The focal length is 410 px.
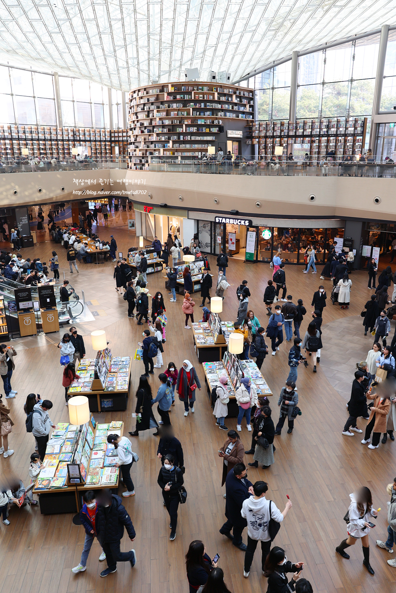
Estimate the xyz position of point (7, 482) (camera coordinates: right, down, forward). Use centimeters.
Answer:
(-268, 263, 592)

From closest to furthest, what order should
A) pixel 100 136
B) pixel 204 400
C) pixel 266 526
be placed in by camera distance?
pixel 266 526
pixel 204 400
pixel 100 136

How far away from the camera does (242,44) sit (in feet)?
87.8

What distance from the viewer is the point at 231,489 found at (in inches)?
190

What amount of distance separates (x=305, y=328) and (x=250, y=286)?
14.5 ft

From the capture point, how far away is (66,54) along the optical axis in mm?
29711

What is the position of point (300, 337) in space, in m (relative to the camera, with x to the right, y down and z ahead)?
(2.86, 1.13, 11.46)

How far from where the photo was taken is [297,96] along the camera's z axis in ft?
91.9

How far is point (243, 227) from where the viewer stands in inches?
823

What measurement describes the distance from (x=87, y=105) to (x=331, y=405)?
1640 inches

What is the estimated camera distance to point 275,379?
9.36 m

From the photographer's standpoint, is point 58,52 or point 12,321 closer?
point 12,321

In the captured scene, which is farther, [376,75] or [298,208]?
[376,75]

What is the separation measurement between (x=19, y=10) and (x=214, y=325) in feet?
78.7

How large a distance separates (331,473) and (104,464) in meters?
3.49

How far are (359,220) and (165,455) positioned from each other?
15548 mm

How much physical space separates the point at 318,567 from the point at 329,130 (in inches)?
1023

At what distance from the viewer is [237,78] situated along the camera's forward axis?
32338 mm

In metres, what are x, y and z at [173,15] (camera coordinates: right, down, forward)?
(-1.37, -16.02, 23.46)

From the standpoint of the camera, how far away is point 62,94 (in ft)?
130

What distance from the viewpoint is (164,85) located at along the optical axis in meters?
23.7

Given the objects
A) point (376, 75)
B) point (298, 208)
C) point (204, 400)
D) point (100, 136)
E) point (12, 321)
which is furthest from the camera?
point (100, 136)

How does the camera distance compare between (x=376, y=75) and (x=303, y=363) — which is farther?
(x=376, y=75)
